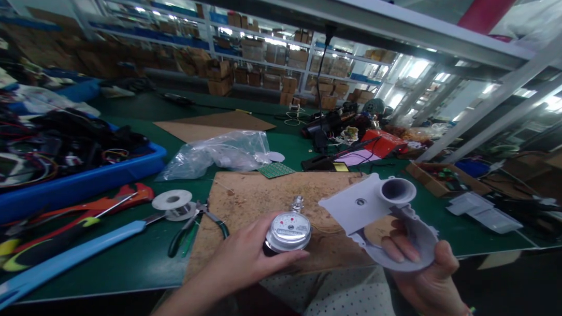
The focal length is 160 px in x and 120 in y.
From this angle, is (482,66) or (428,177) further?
(482,66)

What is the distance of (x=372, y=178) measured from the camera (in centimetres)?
18.4

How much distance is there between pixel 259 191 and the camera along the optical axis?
15.86 inches

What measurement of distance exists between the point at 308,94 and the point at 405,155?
3995mm

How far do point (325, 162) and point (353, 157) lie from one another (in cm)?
18.9

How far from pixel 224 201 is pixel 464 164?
1.006 m

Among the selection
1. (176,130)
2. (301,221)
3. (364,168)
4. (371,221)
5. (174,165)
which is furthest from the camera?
(176,130)

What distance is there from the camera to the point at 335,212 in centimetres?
18.3

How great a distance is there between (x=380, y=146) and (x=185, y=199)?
27.66 inches

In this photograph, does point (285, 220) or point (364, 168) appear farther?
point (364, 168)

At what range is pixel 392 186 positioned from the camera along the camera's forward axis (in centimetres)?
16.1

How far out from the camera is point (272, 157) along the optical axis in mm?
579

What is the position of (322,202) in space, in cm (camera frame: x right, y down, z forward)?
(5.3, 7.4, 19.1)

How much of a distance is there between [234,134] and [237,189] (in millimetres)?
191

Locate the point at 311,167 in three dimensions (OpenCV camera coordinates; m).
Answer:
(0.100, 0.044, 0.505)

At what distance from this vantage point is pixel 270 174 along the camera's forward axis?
1.511ft

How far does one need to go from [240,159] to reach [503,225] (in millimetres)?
758

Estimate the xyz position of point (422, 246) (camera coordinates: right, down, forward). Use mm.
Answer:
(179, 149, 163)

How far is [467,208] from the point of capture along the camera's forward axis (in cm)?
36.5

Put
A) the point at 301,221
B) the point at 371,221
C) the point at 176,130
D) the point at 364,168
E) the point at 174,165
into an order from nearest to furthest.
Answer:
the point at 371,221, the point at 301,221, the point at 174,165, the point at 364,168, the point at 176,130

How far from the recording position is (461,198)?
37.9cm

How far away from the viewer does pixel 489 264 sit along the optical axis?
0.622 m
